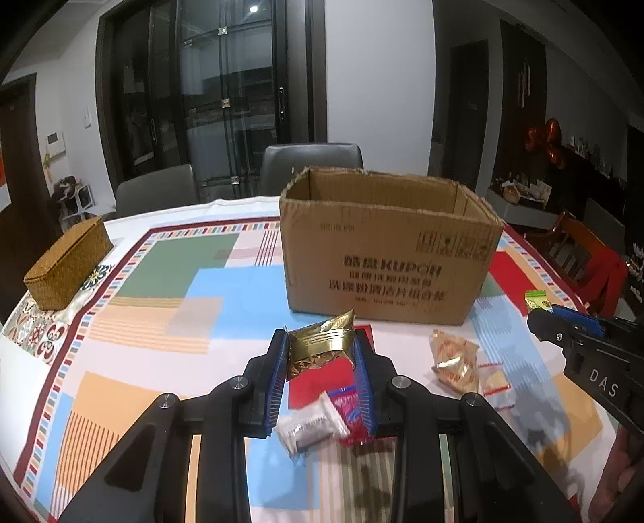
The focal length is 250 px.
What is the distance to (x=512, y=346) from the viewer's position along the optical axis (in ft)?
0.827

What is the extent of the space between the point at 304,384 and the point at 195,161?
1.626m

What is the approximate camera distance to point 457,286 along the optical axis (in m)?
0.246

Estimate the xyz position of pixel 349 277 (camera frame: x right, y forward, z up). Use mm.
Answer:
(32, 266, -4)

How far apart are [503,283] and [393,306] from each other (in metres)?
0.251

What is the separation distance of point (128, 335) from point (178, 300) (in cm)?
10.2

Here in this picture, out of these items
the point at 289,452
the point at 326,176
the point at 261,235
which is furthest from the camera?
the point at 261,235

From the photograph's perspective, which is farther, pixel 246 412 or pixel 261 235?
pixel 261 235

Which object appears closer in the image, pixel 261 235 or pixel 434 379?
pixel 434 379

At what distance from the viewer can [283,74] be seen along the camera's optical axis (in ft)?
3.361

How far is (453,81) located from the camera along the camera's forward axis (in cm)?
219.0

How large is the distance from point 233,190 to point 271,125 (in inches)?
19.29

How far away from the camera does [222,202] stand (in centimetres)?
65.6

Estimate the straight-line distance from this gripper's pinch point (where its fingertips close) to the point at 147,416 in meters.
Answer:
0.095

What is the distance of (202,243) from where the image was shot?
0.475 metres

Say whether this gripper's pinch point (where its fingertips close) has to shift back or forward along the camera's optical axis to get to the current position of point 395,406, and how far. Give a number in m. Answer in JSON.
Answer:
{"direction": "back", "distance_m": 0.064}

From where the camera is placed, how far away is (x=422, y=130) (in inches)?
44.43

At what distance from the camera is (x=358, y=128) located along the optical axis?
114.9 centimetres

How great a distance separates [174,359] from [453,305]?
346mm

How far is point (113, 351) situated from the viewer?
0.830 feet

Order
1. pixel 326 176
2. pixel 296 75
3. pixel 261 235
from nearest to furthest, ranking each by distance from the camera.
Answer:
pixel 326 176, pixel 261 235, pixel 296 75

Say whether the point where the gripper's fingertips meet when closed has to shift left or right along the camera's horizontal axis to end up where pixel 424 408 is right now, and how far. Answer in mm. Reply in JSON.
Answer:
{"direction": "right", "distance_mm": 31}

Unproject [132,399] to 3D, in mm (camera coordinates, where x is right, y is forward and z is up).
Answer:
(-222, 204, -150)

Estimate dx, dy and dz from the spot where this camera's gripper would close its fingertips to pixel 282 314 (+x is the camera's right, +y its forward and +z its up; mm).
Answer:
(-47, 188, -19)

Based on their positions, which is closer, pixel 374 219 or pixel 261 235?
pixel 374 219

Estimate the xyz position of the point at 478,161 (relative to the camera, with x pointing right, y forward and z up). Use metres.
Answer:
(1.787, 2.152, 1.259)

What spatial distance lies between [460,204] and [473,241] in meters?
0.130
